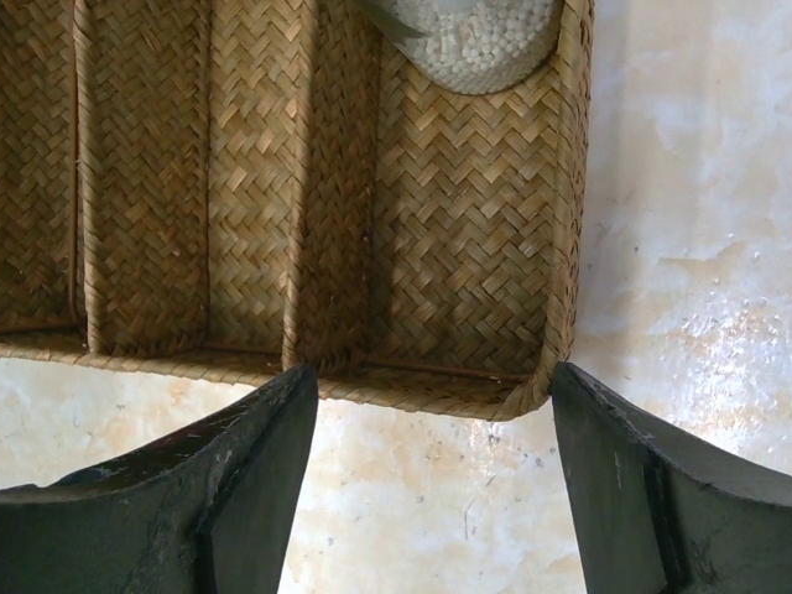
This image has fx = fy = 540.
### How far from the camera would you say the woven tray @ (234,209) is in inches?
About 9.6 in.

### What's the left-right separation from the fingertips to the woven tray in inches?
Left: 3.7 in.

